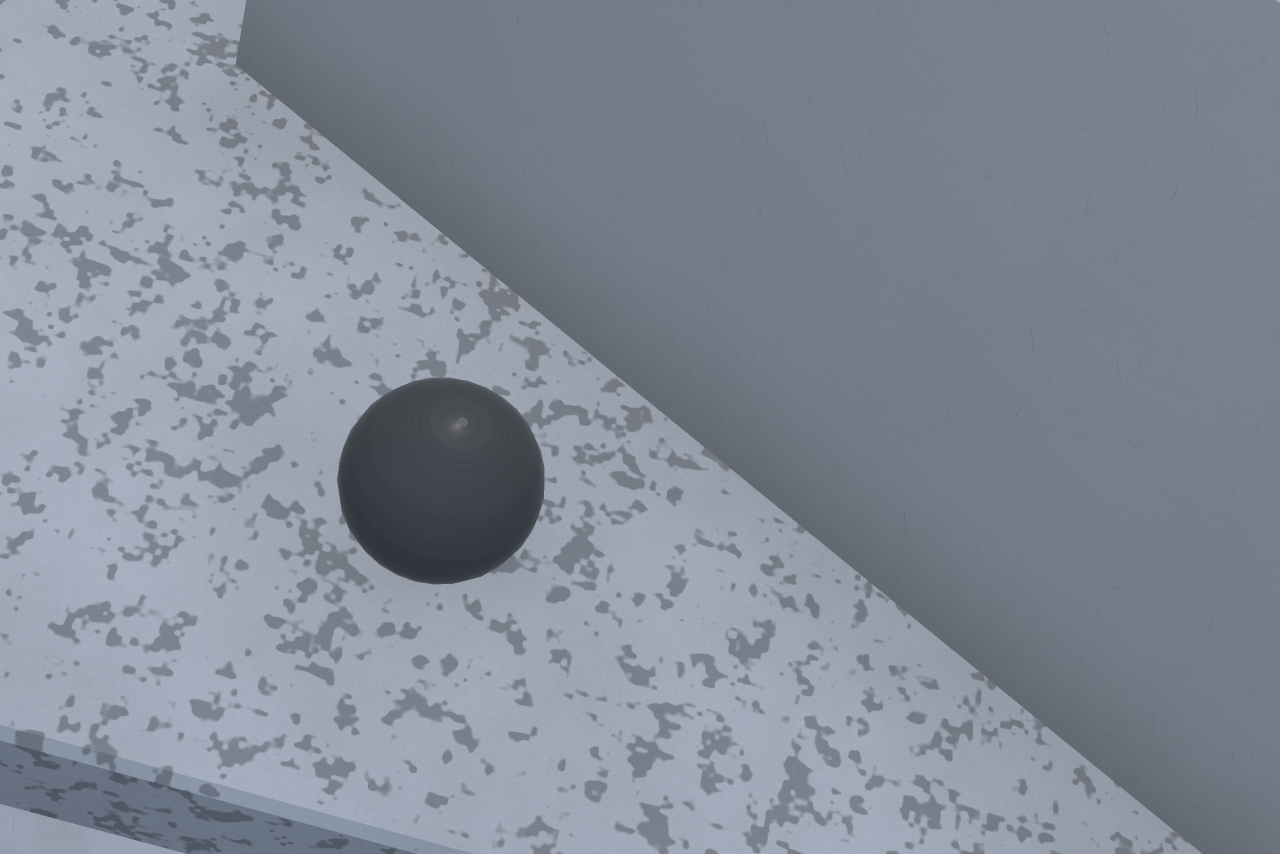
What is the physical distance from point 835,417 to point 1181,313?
0.087 metres

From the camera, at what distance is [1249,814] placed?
16.22 inches

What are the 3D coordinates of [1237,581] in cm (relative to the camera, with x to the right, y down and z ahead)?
(10.8, 2.8, 38.0)

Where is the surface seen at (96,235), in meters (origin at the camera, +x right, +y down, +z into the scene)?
(-0.114, -0.040, 0.441)

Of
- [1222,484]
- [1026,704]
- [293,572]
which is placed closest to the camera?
[1222,484]

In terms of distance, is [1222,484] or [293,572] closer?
[1222,484]

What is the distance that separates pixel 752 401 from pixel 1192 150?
125 mm

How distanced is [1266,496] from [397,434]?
15.6 cm

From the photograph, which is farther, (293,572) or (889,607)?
(889,607)

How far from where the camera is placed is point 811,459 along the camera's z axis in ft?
1.421

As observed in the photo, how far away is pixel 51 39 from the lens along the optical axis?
0.469m

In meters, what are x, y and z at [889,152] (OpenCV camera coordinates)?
(0.044, -0.049, 0.374)

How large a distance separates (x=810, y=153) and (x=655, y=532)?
0.303 feet

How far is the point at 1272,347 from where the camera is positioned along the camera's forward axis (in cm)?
34.6

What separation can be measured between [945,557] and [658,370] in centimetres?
7.3

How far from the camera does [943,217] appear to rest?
37.4 centimetres

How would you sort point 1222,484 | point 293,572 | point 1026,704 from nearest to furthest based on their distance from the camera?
point 1222,484, point 293,572, point 1026,704

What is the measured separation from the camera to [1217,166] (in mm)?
333

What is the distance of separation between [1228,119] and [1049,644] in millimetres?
131

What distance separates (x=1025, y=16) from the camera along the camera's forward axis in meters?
0.340

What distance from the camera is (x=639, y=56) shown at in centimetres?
39.9

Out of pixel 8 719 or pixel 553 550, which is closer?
pixel 8 719

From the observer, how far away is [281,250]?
45.2 centimetres
